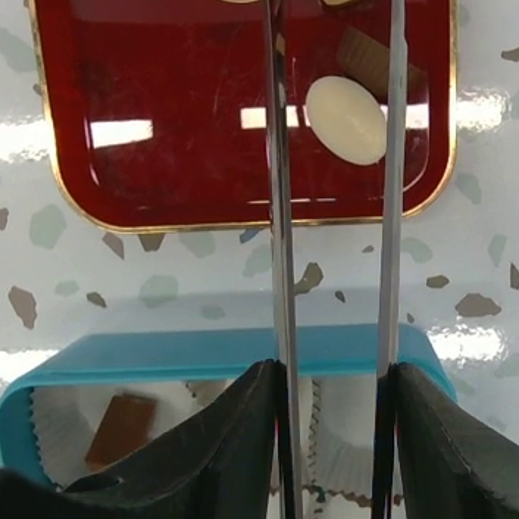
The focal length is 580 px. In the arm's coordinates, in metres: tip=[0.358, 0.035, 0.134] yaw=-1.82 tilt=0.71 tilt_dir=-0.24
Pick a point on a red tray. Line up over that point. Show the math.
Red tray: at (150, 37)
Spot straight below the gripper: (342, 301)
Gap right in the image: about -0.081 m
Gap up in the image: about 0.116 m
Image right, in the arm's axes = (cos(yaw), sin(yaw)) = (cos(-1.82), sin(-1.82)) = (-0.247, -0.969)
Image up, in the arm's axes = (-sin(yaw), cos(yaw)) = (0.969, -0.247)
Move = gap right * image right + gap up * image up = -0.081 * (-0.247, -0.969) + 0.116 * (0.969, -0.247) = (0.132, 0.050) m
Goal = tip + move = (0.358, 0.035) + (0.132, 0.050) = (0.490, 0.085) m
Distance to move = sqrt(0.132^2 + 0.050^2) = 0.141 m
Lined up before moving (within 0.02 m)? 0.141 >= 0.02, so no
